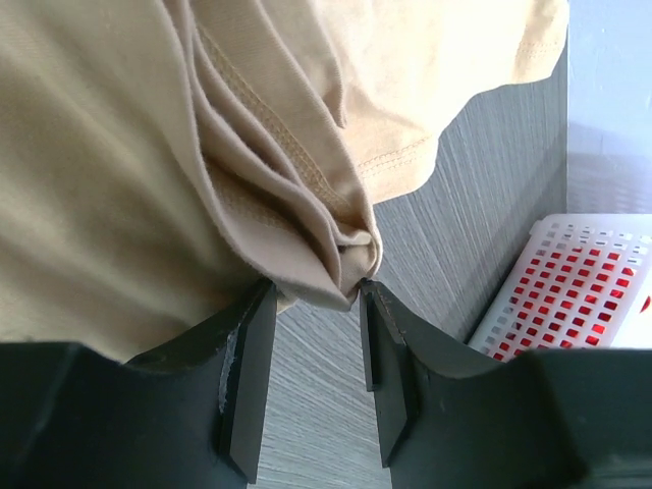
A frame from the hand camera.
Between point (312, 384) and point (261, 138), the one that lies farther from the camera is point (312, 384).
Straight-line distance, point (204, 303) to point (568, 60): 0.338 m.
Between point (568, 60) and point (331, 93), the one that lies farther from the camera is point (568, 60).
